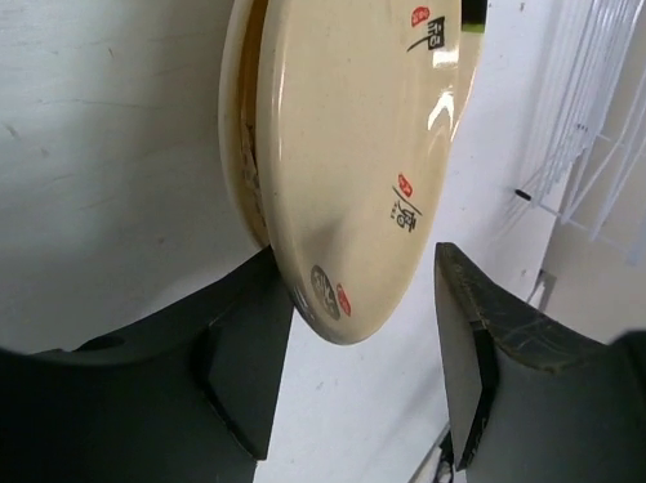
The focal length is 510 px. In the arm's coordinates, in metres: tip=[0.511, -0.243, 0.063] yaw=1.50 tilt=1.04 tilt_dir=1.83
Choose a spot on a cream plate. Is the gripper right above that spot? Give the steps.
Cream plate: at (361, 97)
Where the gripper would land: (327, 236)
Offset right in the image ≈ 0.032 m
Offset up in the image ≈ 0.033 m
Image right, in the arm's axes = (cos(yaw), sin(yaw)) = (cos(1.50), sin(1.50)) = (0.071, 0.997)
Image up, in the arm's axes = (-sin(yaw), cos(yaw)) = (-0.997, 0.071)
Move = offset right × image right + offset up × image up = 0.032 × (0.071, 0.997) + 0.033 × (-0.997, 0.071) = (-0.031, 0.034) m
New position = tip + move = (0.511, -0.243) + (-0.031, 0.034) = (0.480, -0.209) m
Length of the move = √((-0.031)² + 0.034²) = 0.046 m
Lined up (within 0.02 m)? 0.046 ≥ 0.02, so no
